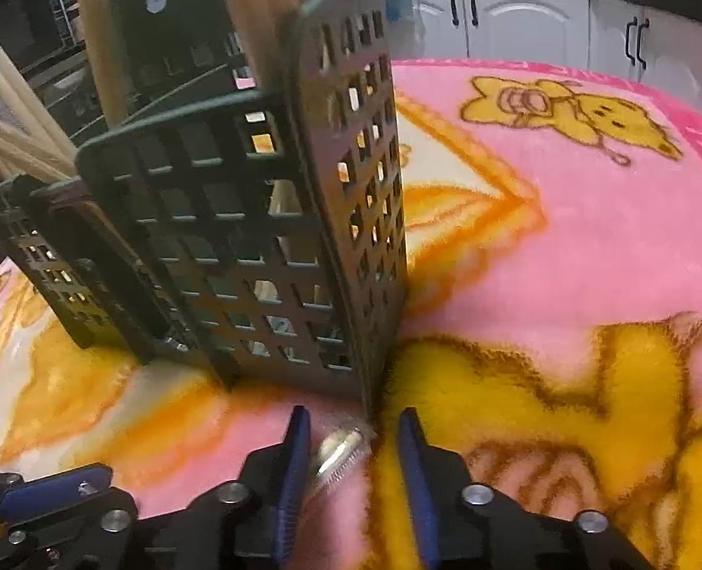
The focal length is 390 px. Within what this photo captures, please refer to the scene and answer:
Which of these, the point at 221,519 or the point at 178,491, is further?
the point at 178,491

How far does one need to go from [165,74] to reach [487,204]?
0.565 ft

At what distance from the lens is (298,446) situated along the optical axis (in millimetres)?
102

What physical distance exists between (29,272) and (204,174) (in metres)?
0.145

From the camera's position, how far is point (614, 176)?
0.210m

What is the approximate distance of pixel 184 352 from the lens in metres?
0.148

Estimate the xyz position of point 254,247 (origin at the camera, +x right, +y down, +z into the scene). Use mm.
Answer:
(-22, -9, 89)

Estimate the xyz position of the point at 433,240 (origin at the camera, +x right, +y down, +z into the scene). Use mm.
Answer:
(40, -22, 187)

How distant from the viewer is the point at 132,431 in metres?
0.138

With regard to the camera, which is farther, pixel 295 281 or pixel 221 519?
pixel 295 281

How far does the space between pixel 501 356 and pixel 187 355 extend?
0.121 metres

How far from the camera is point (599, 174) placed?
0.696 feet

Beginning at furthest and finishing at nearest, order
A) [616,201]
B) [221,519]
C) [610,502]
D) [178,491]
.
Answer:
1. [616,201]
2. [178,491]
3. [610,502]
4. [221,519]

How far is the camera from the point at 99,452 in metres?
0.132

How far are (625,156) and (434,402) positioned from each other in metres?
0.251

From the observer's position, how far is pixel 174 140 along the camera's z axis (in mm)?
70

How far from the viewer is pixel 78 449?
0.134m

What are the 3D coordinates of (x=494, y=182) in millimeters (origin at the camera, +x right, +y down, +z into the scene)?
(86, -63, 217)

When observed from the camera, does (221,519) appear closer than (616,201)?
Yes

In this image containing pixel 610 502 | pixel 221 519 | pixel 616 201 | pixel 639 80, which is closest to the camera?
pixel 221 519

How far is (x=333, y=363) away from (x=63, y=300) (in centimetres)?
14.5

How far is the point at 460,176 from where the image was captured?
227 mm

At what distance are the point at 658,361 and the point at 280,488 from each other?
0.414 ft
